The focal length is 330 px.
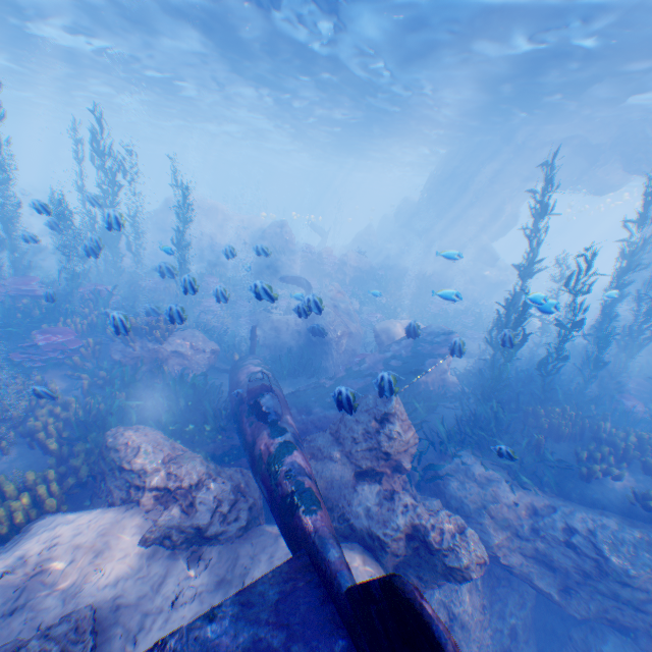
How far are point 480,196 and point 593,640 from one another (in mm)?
26770

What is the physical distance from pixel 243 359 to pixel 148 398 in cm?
284

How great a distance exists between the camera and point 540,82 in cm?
1526

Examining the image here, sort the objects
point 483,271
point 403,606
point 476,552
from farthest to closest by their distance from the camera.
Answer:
point 483,271 > point 476,552 > point 403,606

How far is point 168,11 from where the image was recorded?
13719 mm

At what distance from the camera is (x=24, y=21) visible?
54.4 ft

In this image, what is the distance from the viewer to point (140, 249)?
17.5 m

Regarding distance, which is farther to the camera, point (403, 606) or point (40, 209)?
point (40, 209)

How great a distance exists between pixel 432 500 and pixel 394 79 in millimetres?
19710

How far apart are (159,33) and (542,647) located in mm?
26727

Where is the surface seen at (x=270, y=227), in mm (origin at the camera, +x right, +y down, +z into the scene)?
(-3992, -7068, 23438)

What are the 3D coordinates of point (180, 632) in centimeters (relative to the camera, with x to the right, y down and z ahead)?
(-136, 286, 305)

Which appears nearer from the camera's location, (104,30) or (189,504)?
(189,504)

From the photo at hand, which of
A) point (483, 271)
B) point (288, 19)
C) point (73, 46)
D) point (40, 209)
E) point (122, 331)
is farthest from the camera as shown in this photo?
point (483, 271)

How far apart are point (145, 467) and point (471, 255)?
1220 inches

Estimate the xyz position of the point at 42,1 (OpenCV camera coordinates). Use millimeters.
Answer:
(-12484, -14277, 14344)

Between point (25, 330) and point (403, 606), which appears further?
point (25, 330)

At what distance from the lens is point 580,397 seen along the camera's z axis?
10930 mm

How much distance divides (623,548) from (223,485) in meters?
8.17

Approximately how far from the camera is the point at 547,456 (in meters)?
8.27

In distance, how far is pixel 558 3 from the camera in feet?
33.1

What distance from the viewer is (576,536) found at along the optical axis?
7.00 metres

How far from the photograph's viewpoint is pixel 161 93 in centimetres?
2573
